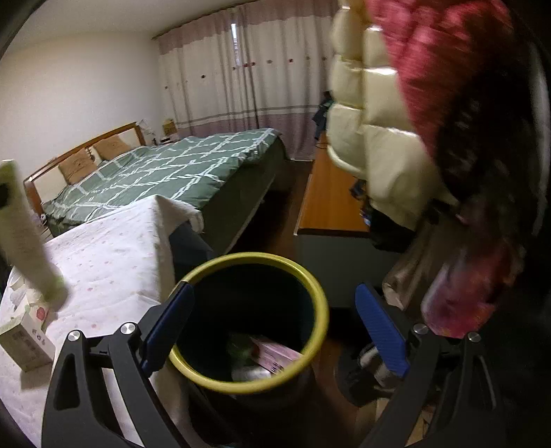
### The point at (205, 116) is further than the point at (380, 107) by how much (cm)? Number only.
262.8

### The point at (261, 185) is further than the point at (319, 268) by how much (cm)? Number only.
90.3

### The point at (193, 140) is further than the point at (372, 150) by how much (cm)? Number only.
189.0

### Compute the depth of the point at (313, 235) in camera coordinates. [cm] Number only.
63.0

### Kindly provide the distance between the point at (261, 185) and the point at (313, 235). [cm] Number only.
103.8

